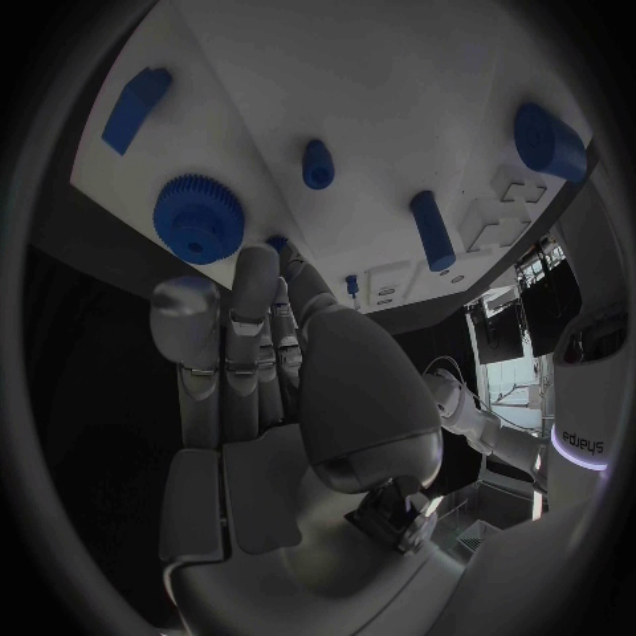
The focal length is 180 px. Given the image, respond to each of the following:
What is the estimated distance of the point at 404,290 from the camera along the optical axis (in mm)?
262

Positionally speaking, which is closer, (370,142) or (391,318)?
(370,142)

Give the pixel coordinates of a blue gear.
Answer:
(200, 219)

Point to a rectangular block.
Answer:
(137, 107)

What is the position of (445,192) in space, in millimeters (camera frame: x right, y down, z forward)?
(84, -63, 84)

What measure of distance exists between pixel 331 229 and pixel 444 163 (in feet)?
0.254

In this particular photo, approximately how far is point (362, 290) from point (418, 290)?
0.097 m

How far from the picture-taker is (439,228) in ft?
0.264

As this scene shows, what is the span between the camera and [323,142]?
6.4 centimetres

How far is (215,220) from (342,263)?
0.409 ft

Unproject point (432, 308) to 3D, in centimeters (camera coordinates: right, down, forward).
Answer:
(30.0, -1.8, 39.3)

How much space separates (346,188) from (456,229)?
13.5 cm

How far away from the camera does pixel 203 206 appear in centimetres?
8.1

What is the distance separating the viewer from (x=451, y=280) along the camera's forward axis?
0.732ft

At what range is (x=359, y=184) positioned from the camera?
8.4cm

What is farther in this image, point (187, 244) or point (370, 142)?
point (187, 244)

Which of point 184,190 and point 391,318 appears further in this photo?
point 391,318

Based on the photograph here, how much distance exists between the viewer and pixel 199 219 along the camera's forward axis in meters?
0.083

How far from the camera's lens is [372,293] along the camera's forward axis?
0.239 metres
